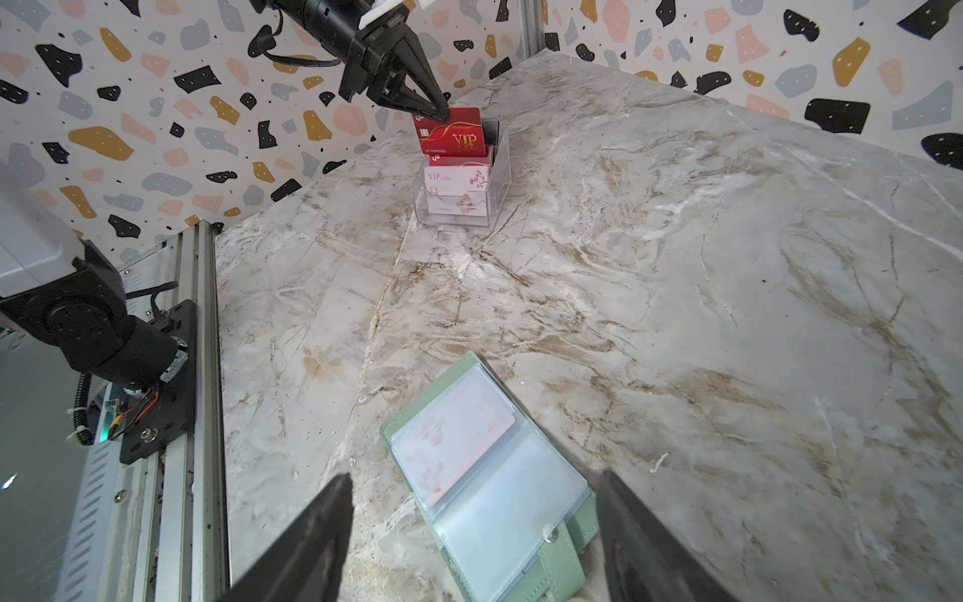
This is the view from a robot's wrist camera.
Adding atmospheric haze in post, where far objects fade toward gray, which of the red VIP card at (x=453, y=136) or the white-pink credit card at (x=453, y=433) would fade more toward gray?
=> the red VIP card
Would a camera move just long enough to touch the red VIP card at (x=453, y=136) be too short to touch the white-pink credit card at (x=453, y=433)?
=> no
